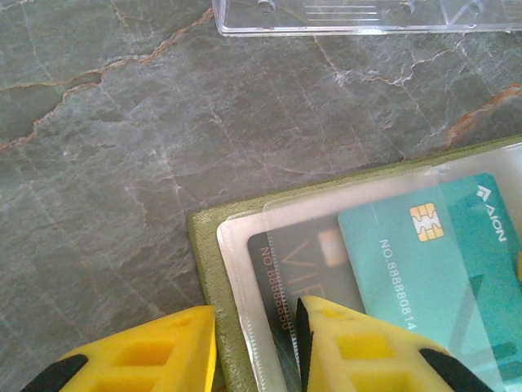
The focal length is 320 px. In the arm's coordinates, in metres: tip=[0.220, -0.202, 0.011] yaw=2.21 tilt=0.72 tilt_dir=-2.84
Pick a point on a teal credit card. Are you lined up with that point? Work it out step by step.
Teal credit card: at (434, 251)
Going straight down, the gripper lands at: (259, 314)
Error right in the picture ≈ 0.055 m
Error up in the picture ≈ 0.017 m
Picture right, in the arm's axes = (cos(yaw), sin(yaw)) = (cos(2.21), sin(2.21)) = (-0.597, 0.803)
Picture up, in the arm's axes = (-sin(yaw), cos(yaw)) = (-0.803, -0.597)
Move = error right · picture right + error up · picture up = 0.055 · (-0.597, 0.803) + 0.017 · (-0.803, -0.597) = (-0.046, 0.034) m
New position = tip + move = (0.220, -0.202) + (-0.046, 0.034) = (0.174, -0.168) m
Length of the move = √((-0.046)² + 0.034²) = 0.057 m
Lined up (within 0.02 m)? 0.057 ≥ 0.02, so no
